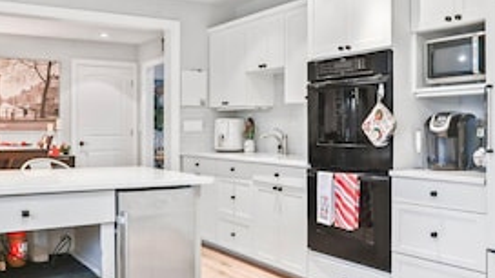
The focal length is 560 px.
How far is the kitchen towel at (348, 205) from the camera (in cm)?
357.6
